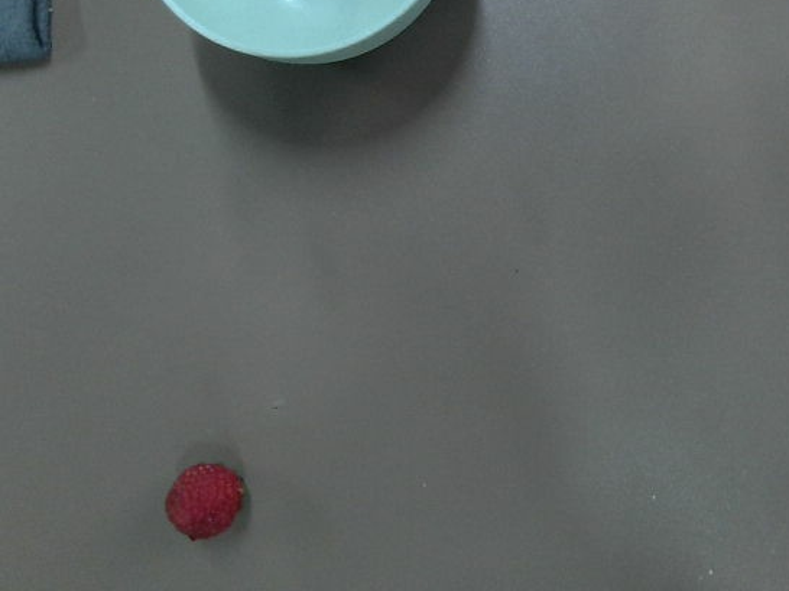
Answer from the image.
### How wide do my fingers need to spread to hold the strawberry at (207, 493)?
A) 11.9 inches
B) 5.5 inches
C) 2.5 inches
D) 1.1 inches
D

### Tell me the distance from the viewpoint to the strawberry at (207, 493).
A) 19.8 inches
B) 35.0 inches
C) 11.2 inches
C

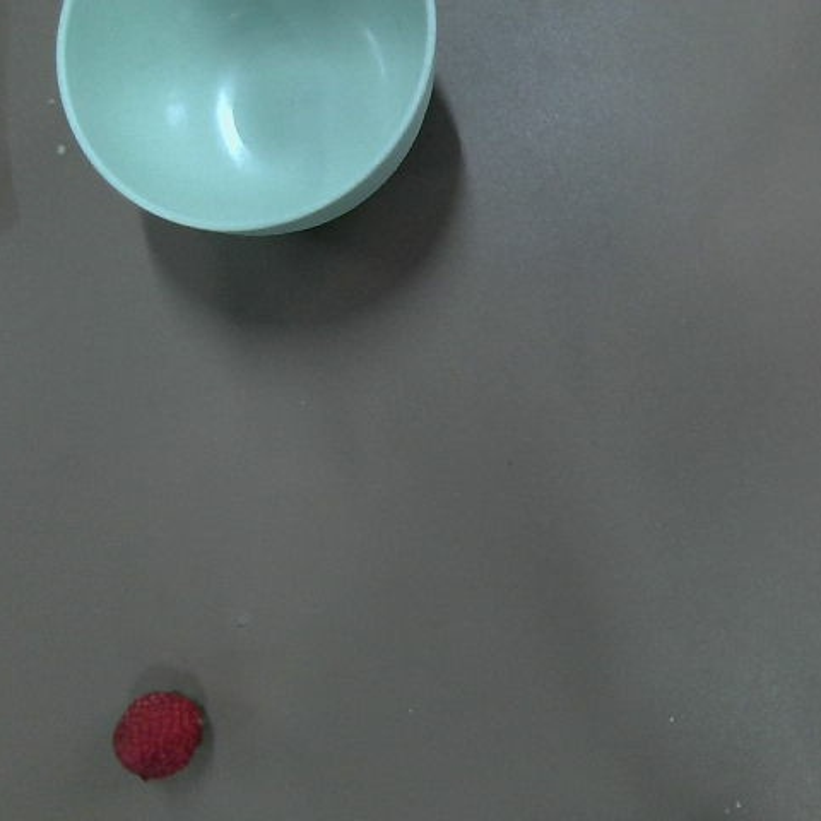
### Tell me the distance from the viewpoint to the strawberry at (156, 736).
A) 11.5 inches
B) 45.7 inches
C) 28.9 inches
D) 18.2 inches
A

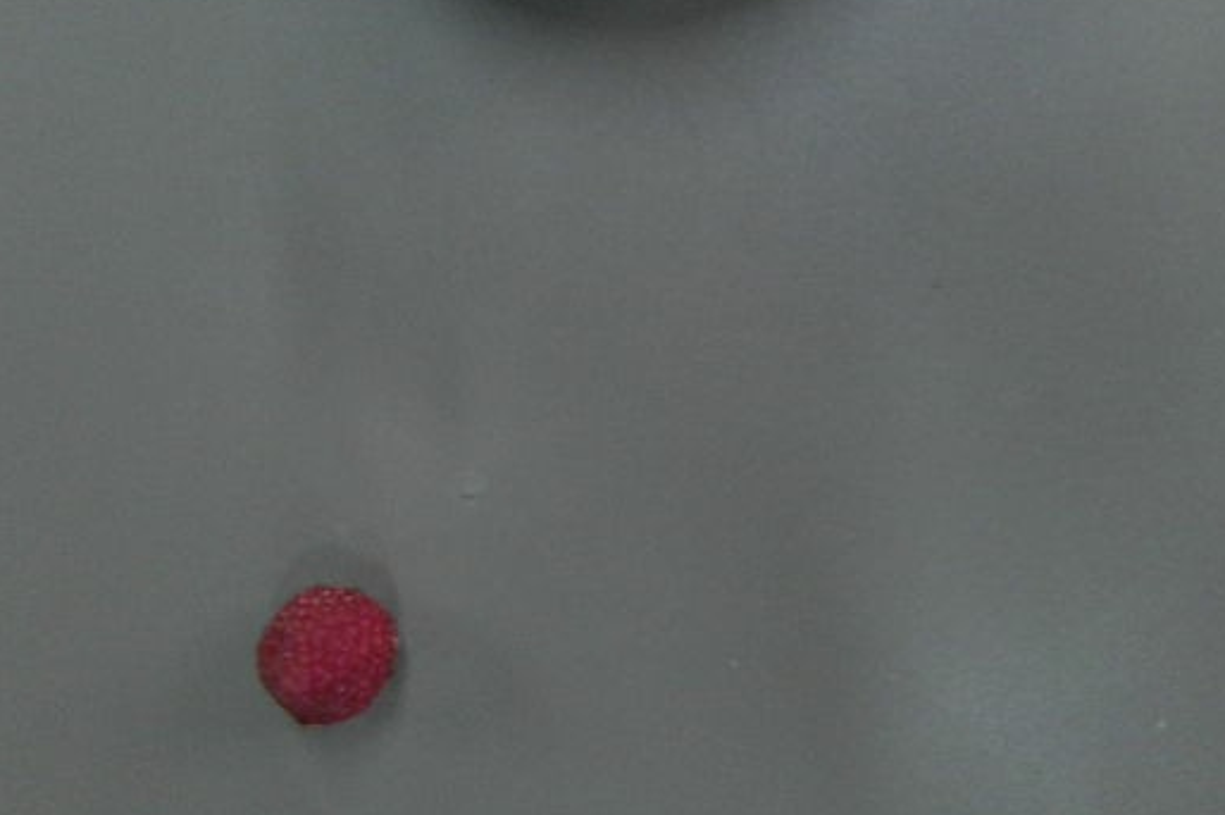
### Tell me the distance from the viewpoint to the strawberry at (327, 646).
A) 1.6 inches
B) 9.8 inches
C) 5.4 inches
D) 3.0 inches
B

